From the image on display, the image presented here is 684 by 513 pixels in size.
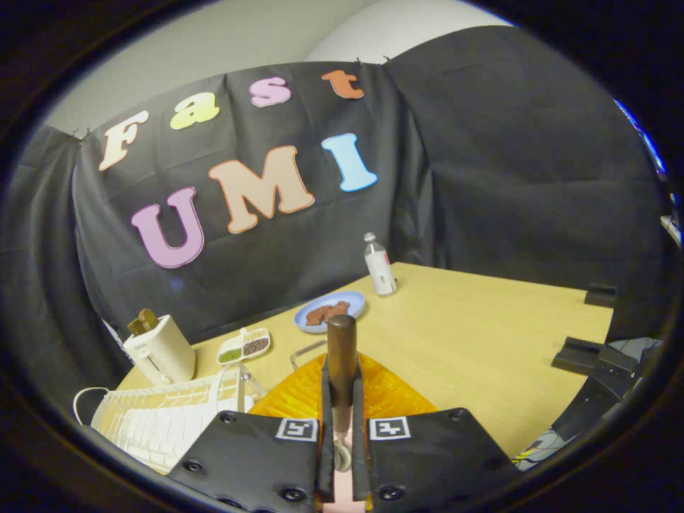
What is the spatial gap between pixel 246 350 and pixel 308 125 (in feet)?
3.23

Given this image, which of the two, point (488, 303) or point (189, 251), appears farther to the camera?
point (189, 251)

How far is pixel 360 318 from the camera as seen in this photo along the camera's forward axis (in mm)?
571

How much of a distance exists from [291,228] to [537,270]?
101.1 centimetres

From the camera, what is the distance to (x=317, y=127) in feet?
2.85

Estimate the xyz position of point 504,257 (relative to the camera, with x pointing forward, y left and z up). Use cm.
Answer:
(82.9, -70.1, 0.3)

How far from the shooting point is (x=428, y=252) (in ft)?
3.42

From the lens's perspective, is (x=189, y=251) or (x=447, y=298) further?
(x=189, y=251)

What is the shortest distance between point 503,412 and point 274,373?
419 mm

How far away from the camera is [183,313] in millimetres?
746

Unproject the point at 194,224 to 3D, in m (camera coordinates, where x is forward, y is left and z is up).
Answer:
(0.732, 0.546, 0.141)

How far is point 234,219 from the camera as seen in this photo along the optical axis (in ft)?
2.61

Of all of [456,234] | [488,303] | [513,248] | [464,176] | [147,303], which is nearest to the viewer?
[488,303]

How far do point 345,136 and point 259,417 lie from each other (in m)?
1.10

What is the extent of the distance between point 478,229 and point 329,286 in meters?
0.72

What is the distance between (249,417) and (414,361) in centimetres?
33.4

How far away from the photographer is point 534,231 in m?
0.66

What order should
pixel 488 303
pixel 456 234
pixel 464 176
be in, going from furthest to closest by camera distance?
1. pixel 456 234
2. pixel 464 176
3. pixel 488 303

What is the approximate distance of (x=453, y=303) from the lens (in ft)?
1.55

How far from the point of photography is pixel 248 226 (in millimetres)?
817

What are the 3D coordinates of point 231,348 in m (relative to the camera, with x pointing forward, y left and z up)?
(0.543, 0.307, -0.285)

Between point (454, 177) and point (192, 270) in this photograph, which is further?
point (454, 177)

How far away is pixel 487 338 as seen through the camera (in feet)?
1.01
